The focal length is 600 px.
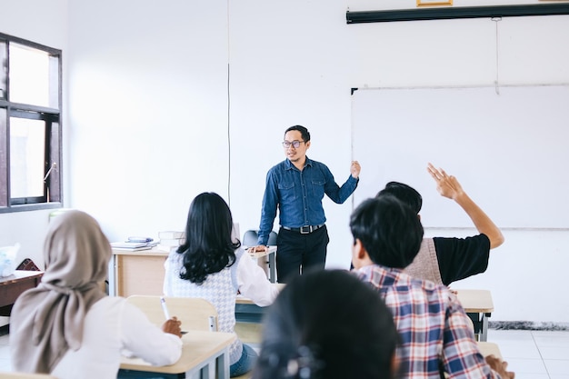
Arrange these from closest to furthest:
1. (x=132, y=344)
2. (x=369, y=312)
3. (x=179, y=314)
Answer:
(x=369, y=312) < (x=132, y=344) < (x=179, y=314)

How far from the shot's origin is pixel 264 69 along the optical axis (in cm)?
533

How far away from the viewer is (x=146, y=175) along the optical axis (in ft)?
18.4

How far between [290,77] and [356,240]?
3944 mm

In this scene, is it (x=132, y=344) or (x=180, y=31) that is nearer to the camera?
(x=132, y=344)

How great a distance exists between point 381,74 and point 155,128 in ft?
6.98

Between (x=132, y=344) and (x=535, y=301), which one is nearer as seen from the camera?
(x=132, y=344)

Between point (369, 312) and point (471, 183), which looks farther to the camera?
point (471, 183)

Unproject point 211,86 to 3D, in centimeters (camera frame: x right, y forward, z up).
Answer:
(-67, 545, 94)

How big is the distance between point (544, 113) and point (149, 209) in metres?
3.55

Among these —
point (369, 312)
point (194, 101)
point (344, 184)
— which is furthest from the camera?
point (194, 101)

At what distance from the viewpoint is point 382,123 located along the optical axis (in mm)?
5082

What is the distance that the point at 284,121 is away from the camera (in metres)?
5.30

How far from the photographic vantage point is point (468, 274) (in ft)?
7.21

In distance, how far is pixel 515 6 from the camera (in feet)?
15.9

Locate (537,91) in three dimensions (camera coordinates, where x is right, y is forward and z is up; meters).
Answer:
(2.06, 4.86, 0.80)

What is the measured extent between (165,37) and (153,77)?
39cm

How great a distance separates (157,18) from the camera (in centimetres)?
557

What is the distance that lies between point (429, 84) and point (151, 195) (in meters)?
2.71

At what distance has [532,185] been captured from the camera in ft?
16.0

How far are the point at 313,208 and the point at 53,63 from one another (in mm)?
3040

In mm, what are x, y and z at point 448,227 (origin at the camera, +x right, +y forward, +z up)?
(1385, 5035, -322)

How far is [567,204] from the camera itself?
15.9 ft
